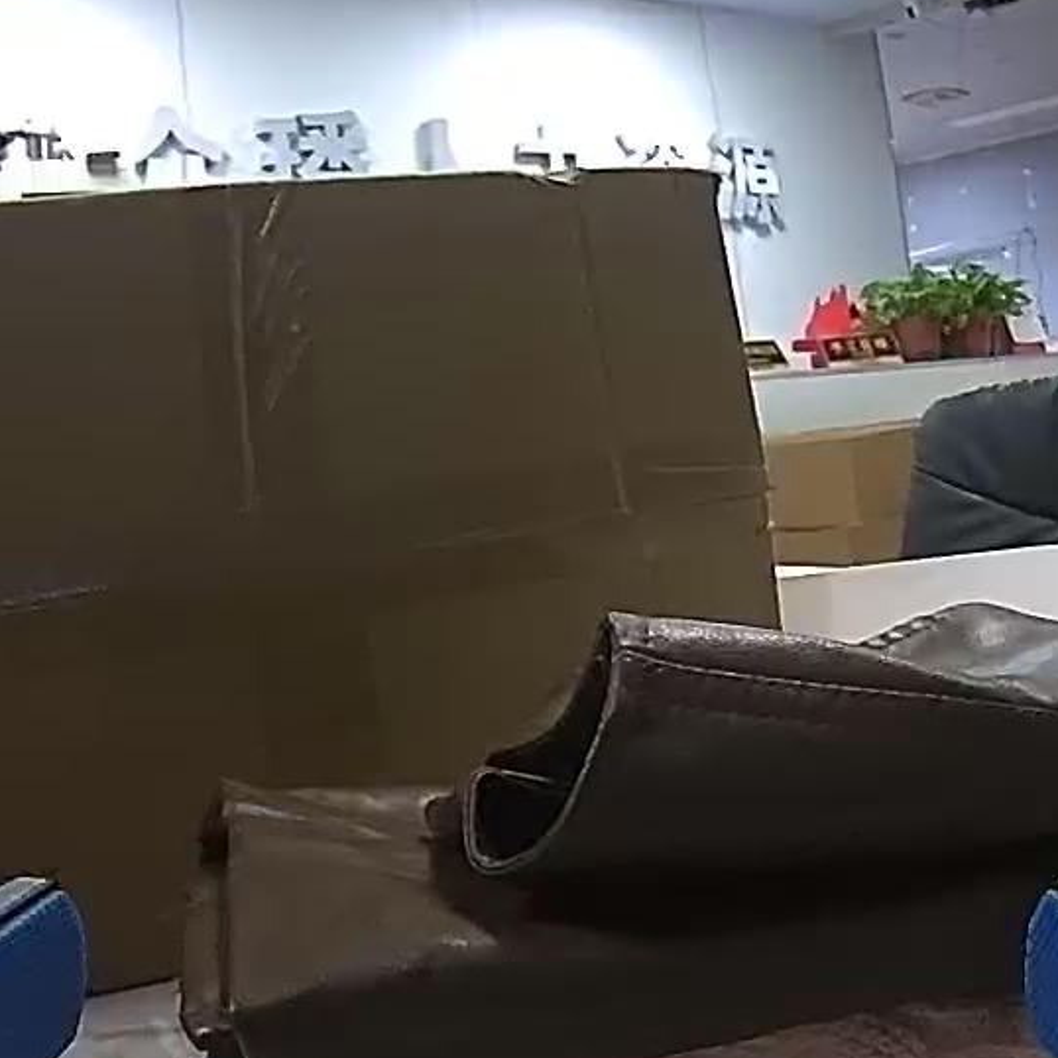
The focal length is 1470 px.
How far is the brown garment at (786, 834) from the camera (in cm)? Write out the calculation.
Real span ≈ 7.2 cm
Edge pixels: (748, 630), (821, 1021)
Span in the image = sqrt((821 - 748)^2 + (1021 - 630)^2) = 398 px
Distance = focal length * real span / span in the image = 1470 * 7.2 / 398 = 26.6 cm
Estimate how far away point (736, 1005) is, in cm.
24.7
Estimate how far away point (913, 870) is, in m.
0.256
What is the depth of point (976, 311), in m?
3.970
